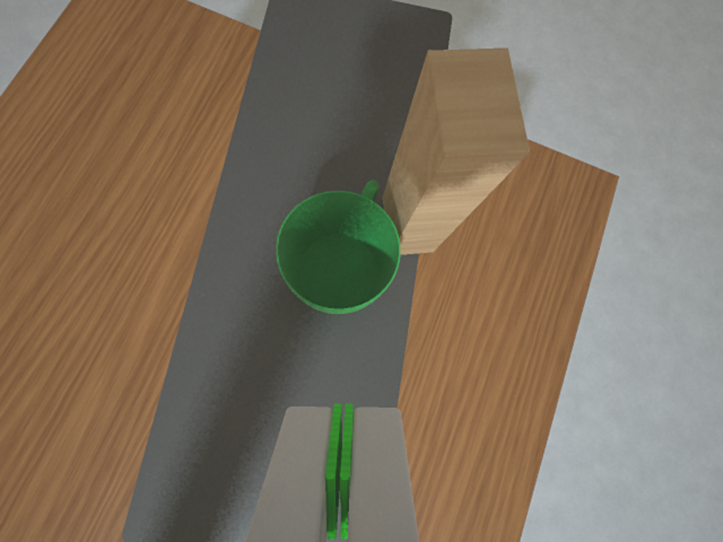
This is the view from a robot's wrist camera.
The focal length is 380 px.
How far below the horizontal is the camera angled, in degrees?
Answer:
77°
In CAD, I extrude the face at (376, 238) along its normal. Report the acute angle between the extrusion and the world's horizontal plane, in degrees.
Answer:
7°
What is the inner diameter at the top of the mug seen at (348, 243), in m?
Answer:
0.091 m
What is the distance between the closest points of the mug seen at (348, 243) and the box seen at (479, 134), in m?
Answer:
0.006 m
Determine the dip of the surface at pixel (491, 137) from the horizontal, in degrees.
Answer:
0°
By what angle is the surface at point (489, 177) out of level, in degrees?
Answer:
90°
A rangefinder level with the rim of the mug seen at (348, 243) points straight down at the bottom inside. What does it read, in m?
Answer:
0.082 m
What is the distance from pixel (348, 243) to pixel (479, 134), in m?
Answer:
0.201 m
